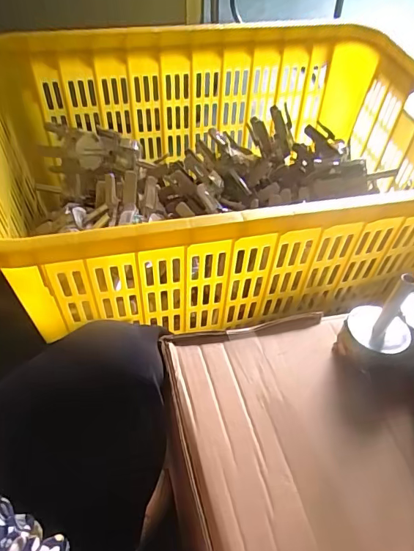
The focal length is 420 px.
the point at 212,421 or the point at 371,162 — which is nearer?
the point at 212,421

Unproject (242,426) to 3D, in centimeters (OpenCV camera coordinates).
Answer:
(3.3, 14.3, 36.8)

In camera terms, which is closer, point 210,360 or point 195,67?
point 210,360

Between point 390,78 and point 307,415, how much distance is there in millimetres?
863

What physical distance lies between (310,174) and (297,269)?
35.8cm

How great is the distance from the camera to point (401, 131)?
93.9 cm

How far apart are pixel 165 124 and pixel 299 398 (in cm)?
77.5

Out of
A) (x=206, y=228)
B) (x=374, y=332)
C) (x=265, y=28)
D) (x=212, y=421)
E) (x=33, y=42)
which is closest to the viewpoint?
(x=212, y=421)

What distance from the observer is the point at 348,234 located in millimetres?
639

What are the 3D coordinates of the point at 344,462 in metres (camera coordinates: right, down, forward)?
(0.121, 0.169, 0.346)

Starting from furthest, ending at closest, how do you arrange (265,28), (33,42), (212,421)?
(265,28) > (33,42) > (212,421)

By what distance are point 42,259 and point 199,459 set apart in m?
0.285

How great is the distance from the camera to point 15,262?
0.478 m

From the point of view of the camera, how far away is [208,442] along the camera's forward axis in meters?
0.354

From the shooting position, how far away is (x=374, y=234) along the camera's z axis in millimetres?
658

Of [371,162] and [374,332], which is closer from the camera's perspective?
[374,332]

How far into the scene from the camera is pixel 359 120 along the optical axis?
105.9 centimetres

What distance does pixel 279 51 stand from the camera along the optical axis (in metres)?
0.992

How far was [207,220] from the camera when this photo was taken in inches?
20.91

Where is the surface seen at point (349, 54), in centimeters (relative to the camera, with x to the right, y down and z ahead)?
(30.2, -44.0, 99.7)

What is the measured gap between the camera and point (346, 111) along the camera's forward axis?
1099mm

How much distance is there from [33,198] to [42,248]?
47.3 centimetres

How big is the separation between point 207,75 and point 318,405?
0.798 meters
